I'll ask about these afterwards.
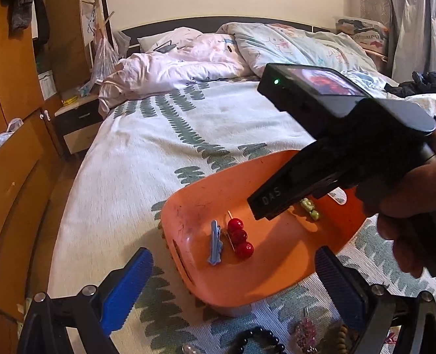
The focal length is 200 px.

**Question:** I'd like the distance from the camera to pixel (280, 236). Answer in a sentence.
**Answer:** The distance from the camera to pixel (280, 236) comes out to 230 millimeters.

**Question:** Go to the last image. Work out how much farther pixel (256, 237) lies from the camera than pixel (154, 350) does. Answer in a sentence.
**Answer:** The distance from the camera to pixel (256, 237) exceeds that to pixel (154, 350) by 104 millimeters.

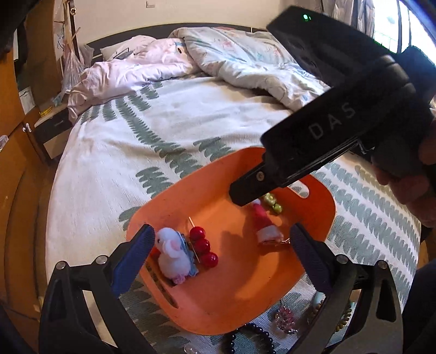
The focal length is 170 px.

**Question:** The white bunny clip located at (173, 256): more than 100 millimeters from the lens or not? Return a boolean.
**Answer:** true

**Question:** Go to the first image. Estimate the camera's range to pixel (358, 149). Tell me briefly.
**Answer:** Measured from the camera, pixel (358, 149) is 77 millimeters away.

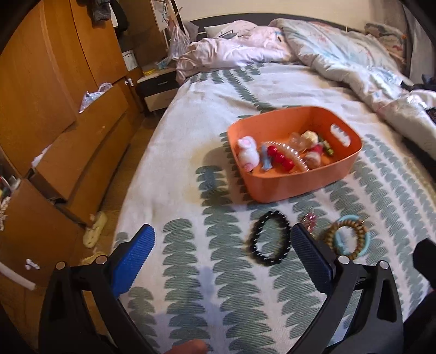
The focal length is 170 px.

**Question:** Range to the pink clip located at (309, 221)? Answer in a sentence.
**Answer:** The distance from the camera to the pink clip located at (309, 221) is 197 millimeters.

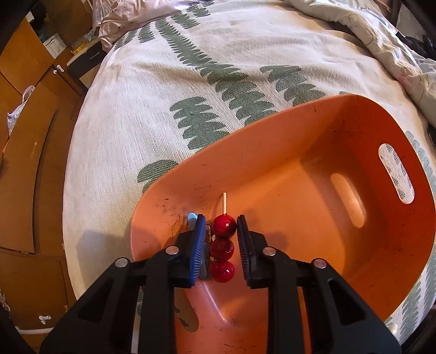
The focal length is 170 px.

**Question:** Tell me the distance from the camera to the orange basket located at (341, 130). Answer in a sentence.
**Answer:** The orange basket located at (341, 130) has a depth from the camera of 114 millimeters.

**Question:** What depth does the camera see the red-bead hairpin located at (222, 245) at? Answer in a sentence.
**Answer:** The distance between the lens and the red-bead hairpin located at (222, 245) is 116 millimeters.

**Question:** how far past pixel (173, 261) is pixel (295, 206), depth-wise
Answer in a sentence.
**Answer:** The front-to-back separation from pixel (173, 261) back to pixel (295, 206) is 58 millimeters.

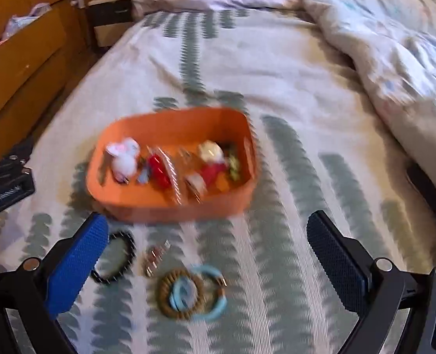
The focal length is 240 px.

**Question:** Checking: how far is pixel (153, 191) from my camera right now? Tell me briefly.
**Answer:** The distance from the camera to pixel (153, 191) is 325 millimeters.

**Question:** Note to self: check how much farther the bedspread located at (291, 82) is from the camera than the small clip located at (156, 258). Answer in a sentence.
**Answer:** The depth of the bedspread located at (291, 82) minus the depth of the small clip located at (156, 258) comes out to 200 millimeters.

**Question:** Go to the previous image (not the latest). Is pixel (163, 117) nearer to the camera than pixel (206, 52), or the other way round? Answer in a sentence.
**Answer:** Between pixel (206, 52) and pixel (163, 117), the lens is nearest to pixel (163, 117).

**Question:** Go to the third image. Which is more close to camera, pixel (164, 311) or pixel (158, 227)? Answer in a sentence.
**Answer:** Pixel (164, 311) and pixel (158, 227) differ in depth, and the closer of them is pixel (164, 311).

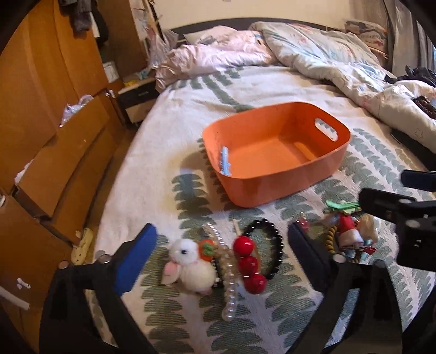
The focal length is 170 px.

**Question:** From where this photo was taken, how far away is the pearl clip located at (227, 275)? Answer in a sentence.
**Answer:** Seen from the camera, the pearl clip located at (227, 275) lies at a depth of 132 millimeters.

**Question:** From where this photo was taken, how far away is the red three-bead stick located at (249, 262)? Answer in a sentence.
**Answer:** In this image, the depth of the red three-bead stick located at (249, 262) is roughly 126 millimeters.

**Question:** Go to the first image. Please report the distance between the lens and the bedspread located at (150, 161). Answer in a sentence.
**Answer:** The distance from the camera to the bedspread located at (150, 161) comes out to 377 millimeters.

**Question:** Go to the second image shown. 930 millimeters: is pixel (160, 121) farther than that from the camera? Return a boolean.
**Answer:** false

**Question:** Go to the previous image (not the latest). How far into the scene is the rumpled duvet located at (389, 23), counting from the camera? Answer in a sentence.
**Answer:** The rumpled duvet located at (389, 23) sits 686 millimeters from the camera.

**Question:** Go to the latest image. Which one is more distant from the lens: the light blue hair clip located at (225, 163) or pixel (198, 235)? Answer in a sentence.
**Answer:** Out of the light blue hair clip located at (225, 163) and pixel (198, 235), the one further from the camera is the light blue hair clip located at (225, 163).

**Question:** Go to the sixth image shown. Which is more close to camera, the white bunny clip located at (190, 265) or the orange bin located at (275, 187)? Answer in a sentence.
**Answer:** Between the white bunny clip located at (190, 265) and the orange bin located at (275, 187), the lens is nearest to the white bunny clip.

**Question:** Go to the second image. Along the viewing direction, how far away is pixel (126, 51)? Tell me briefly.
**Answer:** Pixel (126, 51) is at a depth of 720 millimeters.

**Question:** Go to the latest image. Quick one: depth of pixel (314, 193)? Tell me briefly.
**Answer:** The z-distance from the camera to pixel (314, 193) is 205 millimeters.

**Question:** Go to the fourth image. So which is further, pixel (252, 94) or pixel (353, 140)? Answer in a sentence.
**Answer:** Of the two, pixel (252, 94) and pixel (353, 140), the farther is pixel (252, 94).

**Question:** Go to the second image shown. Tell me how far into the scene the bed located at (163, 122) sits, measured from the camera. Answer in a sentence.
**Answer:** From the lens, the bed located at (163, 122) is about 408 millimeters away.

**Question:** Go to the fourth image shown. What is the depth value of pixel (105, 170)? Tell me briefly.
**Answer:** The range from the camera to pixel (105, 170) is 168 millimeters.

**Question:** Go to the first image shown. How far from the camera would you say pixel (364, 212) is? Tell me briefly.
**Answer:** In camera coordinates, pixel (364, 212) has a depth of 111 millimeters.

